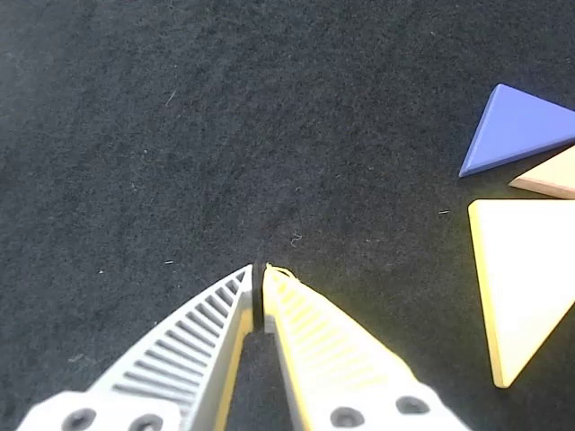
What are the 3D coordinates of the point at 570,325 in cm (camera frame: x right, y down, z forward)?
(10.7, 4.2, 14.9)

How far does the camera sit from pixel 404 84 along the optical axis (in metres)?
0.184

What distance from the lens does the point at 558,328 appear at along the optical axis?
149 millimetres

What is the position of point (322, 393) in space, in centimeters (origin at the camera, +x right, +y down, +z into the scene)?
(0.9, 3.5, 7.9)

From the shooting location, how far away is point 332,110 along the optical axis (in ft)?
0.590

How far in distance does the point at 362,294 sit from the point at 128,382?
0.094 meters

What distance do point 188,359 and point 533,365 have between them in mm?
125

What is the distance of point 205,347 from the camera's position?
0.305 feet

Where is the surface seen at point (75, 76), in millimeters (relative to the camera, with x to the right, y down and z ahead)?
(-92, -61, 186)

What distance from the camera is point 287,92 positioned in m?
0.183

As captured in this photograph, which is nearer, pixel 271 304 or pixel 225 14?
pixel 271 304

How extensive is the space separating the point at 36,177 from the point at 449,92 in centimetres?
18.1

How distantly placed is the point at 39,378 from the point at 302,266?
0.102 m

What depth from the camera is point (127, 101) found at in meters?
0.182

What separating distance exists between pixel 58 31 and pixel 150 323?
0.479 feet

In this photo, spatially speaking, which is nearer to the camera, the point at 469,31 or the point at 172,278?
the point at 172,278

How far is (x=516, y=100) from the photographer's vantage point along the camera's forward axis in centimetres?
17.0

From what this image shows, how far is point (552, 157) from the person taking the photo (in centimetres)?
17.0

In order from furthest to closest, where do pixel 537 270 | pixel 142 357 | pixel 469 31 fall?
pixel 469 31 → pixel 537 270 → pixel 142 357

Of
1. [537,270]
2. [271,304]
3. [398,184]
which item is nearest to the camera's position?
[271,304]

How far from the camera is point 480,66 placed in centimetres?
18.6

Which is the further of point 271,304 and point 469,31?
point 469,31

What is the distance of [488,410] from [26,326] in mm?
167
